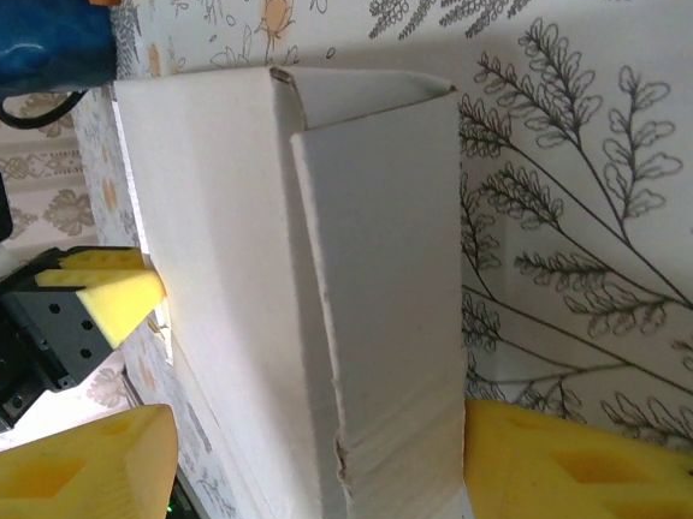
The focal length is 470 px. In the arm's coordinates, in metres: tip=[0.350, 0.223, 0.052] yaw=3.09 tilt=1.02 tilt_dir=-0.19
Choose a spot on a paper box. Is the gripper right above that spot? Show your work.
Paper box: pixel (296, 189)
Spot straight below the gripper: (455, 364)
Gap right in the picture: about 0.011 m, ignoring height (the point only appears left of the landing spot because of the viewpoint)
Gap up in the picture: about 0.051 m
Picture right, in the arm's axes = (cos(yaw), sin(yaw)) = (cos(3.09), sin(3.09)) = (-0.999, 0.052)
Picture up, in the arm's axes = (-sin(yaw), cos(yaw)) = (-0.052, -0.999)
Move = gap right * picture right + gap up * picture up = 0.011 * (-0.999, 0.052) + 0.051 * (-0.052, -0.999) = (-0.014, -0.050) m
Target = tip + move = (0.350, 0.223) + (-0.014, -0.050) = (0.336, 0.173) m
Length of the move = sqrt((-0.014)^2 + (-0.050)^2) = 0.052 m
Lined up (within 0.02 m)? 0.052 >= 0.02, so no
